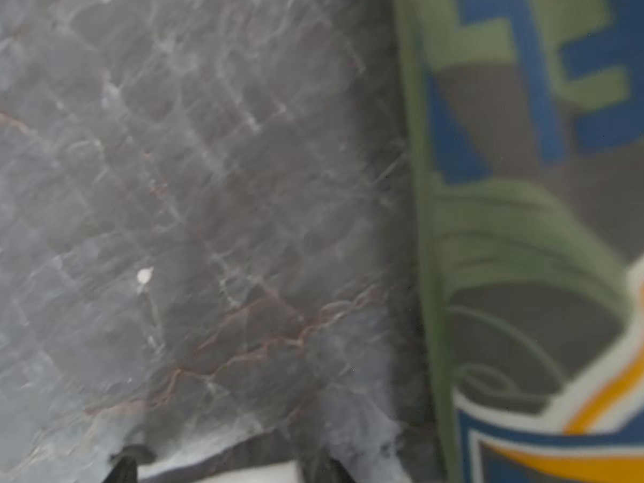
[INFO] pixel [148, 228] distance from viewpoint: 8.5 centimetres
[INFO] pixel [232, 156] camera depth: 8.7 centimetres
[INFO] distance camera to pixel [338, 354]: 9.4 centimetres
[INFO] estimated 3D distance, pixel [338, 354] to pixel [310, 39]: 7.1 centimetres
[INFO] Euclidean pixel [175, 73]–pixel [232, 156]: 2.3 centimetres
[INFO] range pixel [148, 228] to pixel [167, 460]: 6.1 centimetres
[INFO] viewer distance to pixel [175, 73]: 8.4 centimetres
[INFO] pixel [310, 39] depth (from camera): 8.8 centimetres
